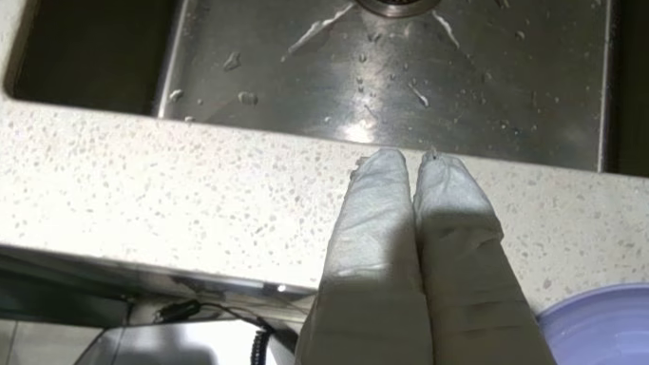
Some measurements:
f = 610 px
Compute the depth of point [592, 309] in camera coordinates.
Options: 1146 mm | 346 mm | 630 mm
346 mm
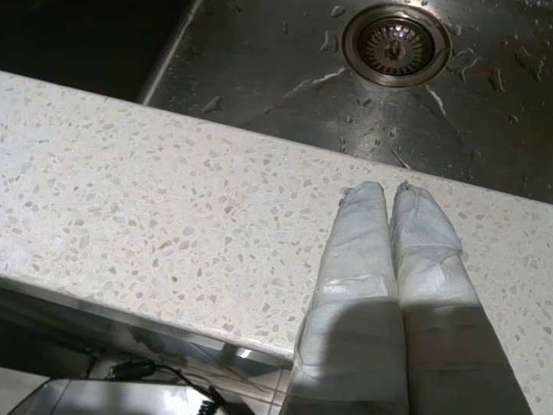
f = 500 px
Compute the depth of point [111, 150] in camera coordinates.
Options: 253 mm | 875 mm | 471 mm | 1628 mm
253 mm
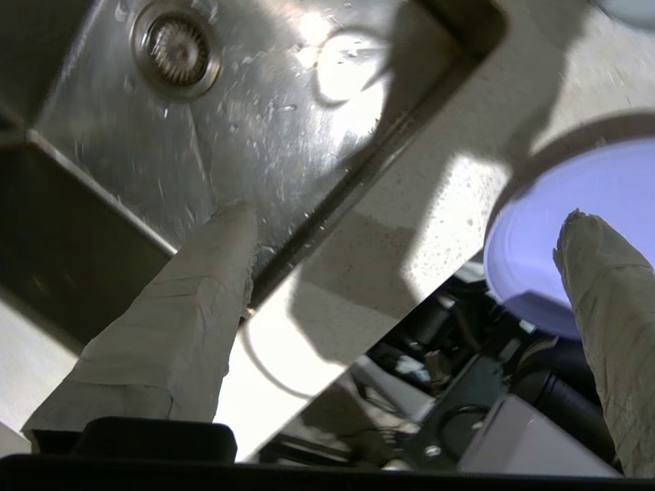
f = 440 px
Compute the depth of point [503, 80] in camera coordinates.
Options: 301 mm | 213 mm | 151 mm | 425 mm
301 mm
